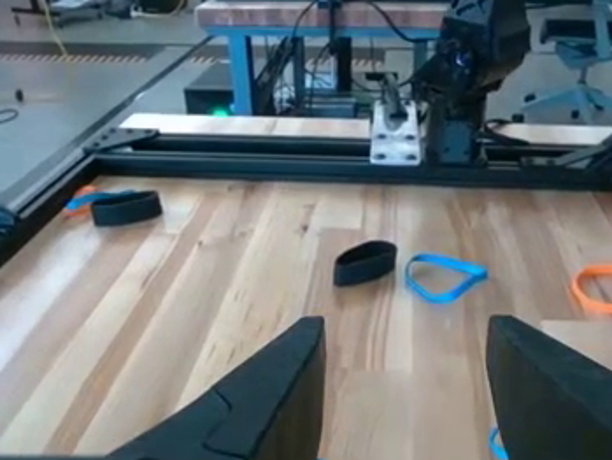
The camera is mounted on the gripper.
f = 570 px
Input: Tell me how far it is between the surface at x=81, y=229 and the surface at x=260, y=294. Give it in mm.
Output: 192
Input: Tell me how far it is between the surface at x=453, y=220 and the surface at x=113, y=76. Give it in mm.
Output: 4039
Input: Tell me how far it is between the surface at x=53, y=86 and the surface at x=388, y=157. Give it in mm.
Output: 3898
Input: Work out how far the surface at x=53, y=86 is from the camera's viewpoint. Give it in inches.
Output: 155.4
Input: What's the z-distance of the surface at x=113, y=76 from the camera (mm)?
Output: 4114
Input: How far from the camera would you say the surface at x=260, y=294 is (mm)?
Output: 419
